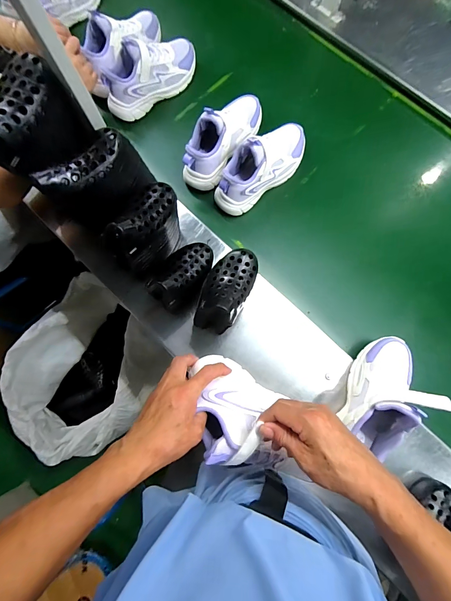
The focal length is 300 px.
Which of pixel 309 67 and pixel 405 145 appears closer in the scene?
pixel 405 145

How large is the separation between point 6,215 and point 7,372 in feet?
1.612

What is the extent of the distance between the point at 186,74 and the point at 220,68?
105mm

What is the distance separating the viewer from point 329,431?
0.313 m

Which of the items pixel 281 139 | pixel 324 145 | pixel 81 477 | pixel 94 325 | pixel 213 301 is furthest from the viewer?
pixel 94 325

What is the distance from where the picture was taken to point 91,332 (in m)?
1.103

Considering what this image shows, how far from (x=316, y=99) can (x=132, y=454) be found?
838mm

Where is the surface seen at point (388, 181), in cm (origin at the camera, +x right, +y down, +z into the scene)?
(36.1, -26.5, 65.7)

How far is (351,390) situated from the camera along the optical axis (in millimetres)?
536

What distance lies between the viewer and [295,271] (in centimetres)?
68.9

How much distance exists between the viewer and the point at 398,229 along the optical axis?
644 millimetres

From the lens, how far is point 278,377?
57.5 cm

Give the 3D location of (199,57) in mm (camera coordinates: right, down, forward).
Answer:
(-66, -627, 763)

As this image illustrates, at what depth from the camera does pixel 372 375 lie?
0.501 m

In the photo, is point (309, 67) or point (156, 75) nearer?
point (156, 75)

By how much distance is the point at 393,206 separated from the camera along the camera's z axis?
0.643 meters

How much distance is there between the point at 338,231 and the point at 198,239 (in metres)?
0.310

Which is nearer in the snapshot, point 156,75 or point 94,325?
point 156,75

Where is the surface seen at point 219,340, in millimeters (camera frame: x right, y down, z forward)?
(-13, 80, 584)

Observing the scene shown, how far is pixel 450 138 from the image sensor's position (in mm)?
661

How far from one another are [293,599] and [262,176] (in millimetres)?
600

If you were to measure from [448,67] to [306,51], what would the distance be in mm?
326

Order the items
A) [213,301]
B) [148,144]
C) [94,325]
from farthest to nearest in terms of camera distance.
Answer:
[94,325] → [148,144] → [213,301]
